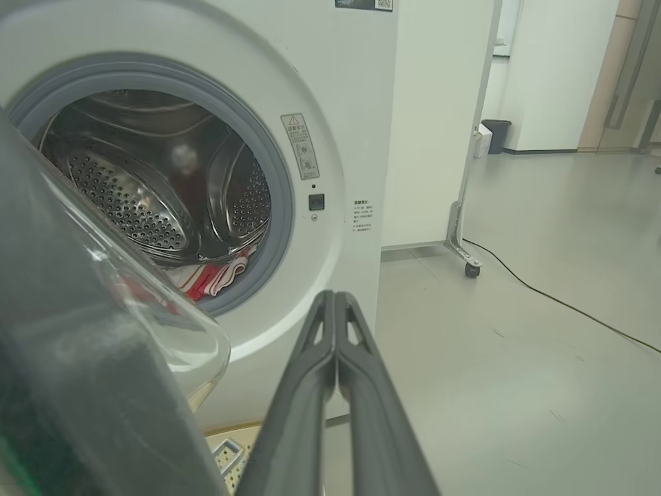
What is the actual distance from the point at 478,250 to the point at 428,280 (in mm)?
345

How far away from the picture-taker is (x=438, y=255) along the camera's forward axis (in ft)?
4.336

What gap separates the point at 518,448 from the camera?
611 millimetres

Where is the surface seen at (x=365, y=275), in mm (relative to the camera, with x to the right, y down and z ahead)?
(53, 42, 511)

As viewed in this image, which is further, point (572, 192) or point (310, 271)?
point (572, 192)

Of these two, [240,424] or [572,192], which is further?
[572,192]

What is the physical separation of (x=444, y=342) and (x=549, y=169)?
2.465 m

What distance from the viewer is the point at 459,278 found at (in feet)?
3.863

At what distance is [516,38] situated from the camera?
8.556ft

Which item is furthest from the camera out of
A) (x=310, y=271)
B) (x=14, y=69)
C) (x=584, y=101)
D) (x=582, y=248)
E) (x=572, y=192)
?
(x=584, y=101)

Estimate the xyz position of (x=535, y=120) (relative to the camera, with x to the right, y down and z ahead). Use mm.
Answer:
(1731, -1078, 2876)

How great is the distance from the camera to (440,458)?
59.6cm

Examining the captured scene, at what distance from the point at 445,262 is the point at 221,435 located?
101.2 centimetres

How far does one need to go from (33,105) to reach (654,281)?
1709 mm

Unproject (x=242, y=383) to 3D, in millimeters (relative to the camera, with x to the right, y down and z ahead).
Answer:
(-141, 218, 529)

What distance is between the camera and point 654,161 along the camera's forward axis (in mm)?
3174

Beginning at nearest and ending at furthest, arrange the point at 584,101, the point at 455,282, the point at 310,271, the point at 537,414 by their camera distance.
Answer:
the point at 310,271
the point at 537,414
the point at 455,282
the point at 584,101

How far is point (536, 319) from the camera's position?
38.28 inches

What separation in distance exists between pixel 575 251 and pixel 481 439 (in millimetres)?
1095

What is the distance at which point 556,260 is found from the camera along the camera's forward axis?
1.307m

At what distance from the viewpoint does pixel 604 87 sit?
110.89 inches

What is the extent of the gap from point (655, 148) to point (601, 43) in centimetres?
123.4

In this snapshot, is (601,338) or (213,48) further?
(601,338)
